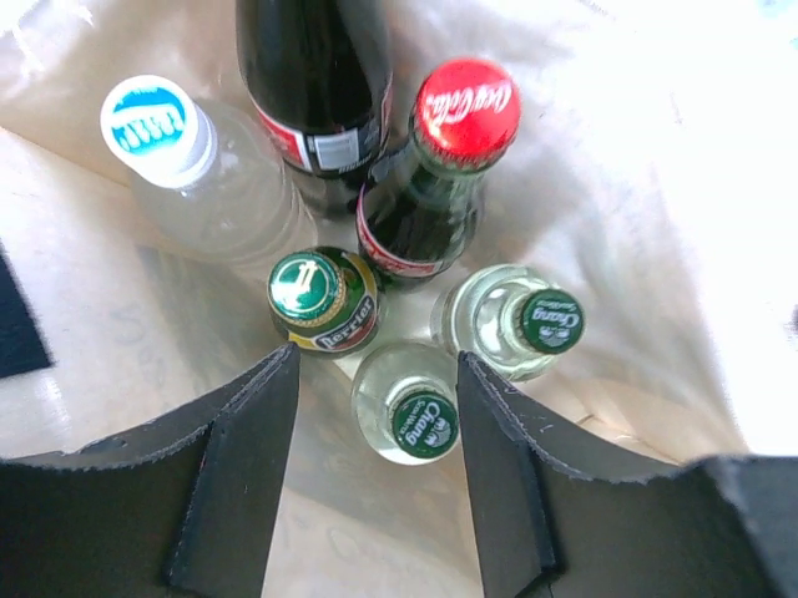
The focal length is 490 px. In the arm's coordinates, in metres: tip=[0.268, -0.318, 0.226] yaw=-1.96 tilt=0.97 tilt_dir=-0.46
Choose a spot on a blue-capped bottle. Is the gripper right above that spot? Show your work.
Blue-capped bottle: pixel (212, 183)
Going straight down, the gripper lands at: (366, 353)
Error right in the image ≈ -0.062 m
Error up in the image ≈ 0.064 m
Image right, in the arm's axes = (cos(yaw), sin(yaw)) = (cos(-1.96), sin(-1.96)) = (-0.379, -0.925)
Image up, in the arm's axes = (-sin(yaw), cos(yaw)) = (0.925, -0.379)
Move = error right × image right + error up × image up = -0.062 × (-0.379, -0.925) + 0.064 × (0.925, -0.379) = (0.083, 0.033) m
New position = tip + move = (0.268, -0.318) + (0.083, 0.033) = (0.351, -0.285) m
Distance to move = √(0.083² + 0.033²) = 0.089 m
Lined up (within 0.02 m)? 0.089 ≥ 0.02, so no
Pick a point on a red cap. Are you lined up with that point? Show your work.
Red cap: pixel (466, 109)
Going straight down, the gripper lands at: (366, 353)
Error right in the image ≈ 0.018 m
Error up in the image ≈ 0.064 m
Image right, in the arm's axes = (cos(yaw), sin(yaw)) = (cos(-1.96), sin(-1.96)) = (-0.379, -0.925)
Image up, in the arm's axes = (-sin(yaw), cos(yaw)) = (0.925, -0.379)
Move = error right × image right + error up × image up = 0.018 × (-0.379, -0.925) + 0.064 × (0.925, -0.379) = (0.052, -0.041) m
New position = tip + move = (0.268, -0.318) + (0.052, -0.041) = (0.320, -0.359) m
Distance to move = √(0.052² + (-0.041)²) = 0.066 m
Lined up (within 0.02 m)? 0.066 ≥ 0.02, so no
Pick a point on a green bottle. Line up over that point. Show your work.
Green bottle: pixel (326, 295)
Going straight down, the gripper lands at: (366, 353)
Error right in the image ≈ -0.018 m
Error up in the image ≈ 0.022 m
Image right, in the arm's axes = (cos(yaw), sin(yaw)) = (cos(-1.96), sin(-1.96)) = (-0.379, -0.925)
Image up, in the arm's axes = (-sin(yaw), cos(yaw)) = (0.925, -0.379)
Move = error right × image right + error up × image up = -0.018 × (-0.379, -0.925) + 0.022 × (0.925, -0.379) = (0.027, 0.008) m
New position = tip + move = (0.268, -0.318) + (0.027, 0.008) = (0.295, -0.310) m
Distance to move = √(0.027² + 0.008²) = 0.028 m
Lined up before the move (within 0.02 m)? 0.028 ≥ 0.02, so no
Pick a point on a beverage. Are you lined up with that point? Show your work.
Beverage: pixel (508, 317)
Going straight down, the gripper lands at: (366, 353)
Error right in the image ≈ 0.059 m
Error up in the image ≈ 0.018 m
Image right, in the arm's axes = (cos(yaw), sin(yaw)) = (cos(-1.96), sin(-1.96)) = (-0.379, -0.925)
Image up, in the arm's axes = (-sin(yaw), cos(yaw)) = (0.925, -0.379)
Move = error right × image right + error up × image up = 0.059 × (-0.379, -0.925) + 0.018 × (0.925, -0.379) = (-0.006, -0.061) m
New position = tip + move = (0.268, -0.318) + (-0.006, -0.061) = (0.262, -0.379) m
Distance to move = √((-0.006)² + (-0.061)²) = 0.061 m
Lined up (within 0.02 m)? 0.061 ≥ 0.02, so no
